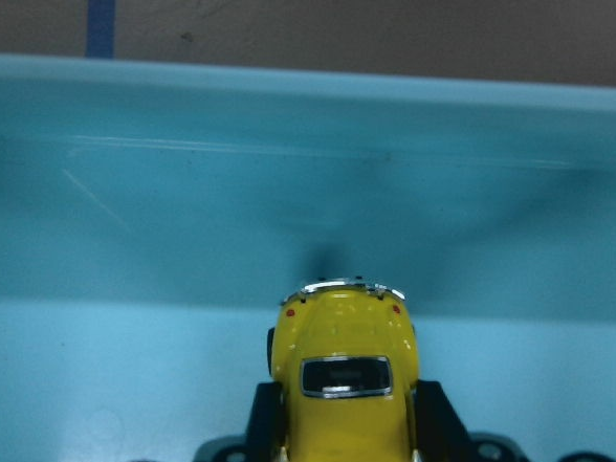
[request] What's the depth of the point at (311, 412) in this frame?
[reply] 13.7 centimeters
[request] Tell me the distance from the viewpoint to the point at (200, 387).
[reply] 19.7 centimeters
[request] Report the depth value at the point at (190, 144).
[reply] 18.5 centimeters
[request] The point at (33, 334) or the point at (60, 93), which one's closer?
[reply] the point at (60, 93)
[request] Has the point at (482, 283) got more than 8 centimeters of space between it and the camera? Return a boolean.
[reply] true
